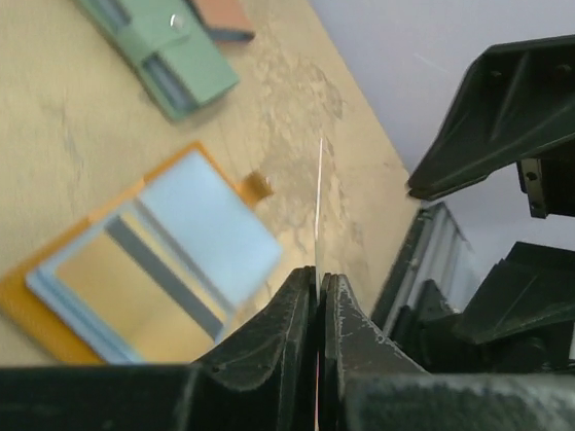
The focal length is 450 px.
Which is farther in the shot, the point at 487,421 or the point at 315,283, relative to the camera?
the point at 315,283

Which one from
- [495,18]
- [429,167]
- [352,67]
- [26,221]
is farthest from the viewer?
[352,67]

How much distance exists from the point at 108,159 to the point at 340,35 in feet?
1.54

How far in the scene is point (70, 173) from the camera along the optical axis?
24.6 cm

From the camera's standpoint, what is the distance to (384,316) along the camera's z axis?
0.43m

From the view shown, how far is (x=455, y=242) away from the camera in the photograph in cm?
65.4

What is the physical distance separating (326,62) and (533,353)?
0.40 metres

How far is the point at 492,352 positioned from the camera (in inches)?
14.46

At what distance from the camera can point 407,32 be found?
1.943 feet

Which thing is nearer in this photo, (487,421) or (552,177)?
(487,421)

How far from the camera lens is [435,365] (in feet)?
1.35

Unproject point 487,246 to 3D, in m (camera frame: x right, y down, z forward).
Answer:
(0.319, 0.050, 0.675)

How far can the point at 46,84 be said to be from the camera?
255 mm

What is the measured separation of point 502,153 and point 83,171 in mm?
211

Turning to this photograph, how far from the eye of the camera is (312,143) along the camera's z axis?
0.45 meters

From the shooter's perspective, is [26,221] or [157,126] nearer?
[26,221]

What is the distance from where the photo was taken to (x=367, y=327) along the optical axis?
92 mm

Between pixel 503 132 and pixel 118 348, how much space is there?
0.20m

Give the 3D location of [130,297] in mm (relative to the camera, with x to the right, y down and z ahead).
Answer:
(-77, 41, 233)

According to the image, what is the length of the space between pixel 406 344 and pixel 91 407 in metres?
0.43

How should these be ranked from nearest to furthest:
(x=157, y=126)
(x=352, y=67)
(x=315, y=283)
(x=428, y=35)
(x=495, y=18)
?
(x=315, y=283)
(x=157, y=126)
(x=495, y=18)
(x=428, y=35)
(x=352, y=67)

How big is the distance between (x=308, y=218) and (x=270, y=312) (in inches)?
11.48

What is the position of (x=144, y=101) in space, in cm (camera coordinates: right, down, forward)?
(-9.2, -7.5, 30.2)
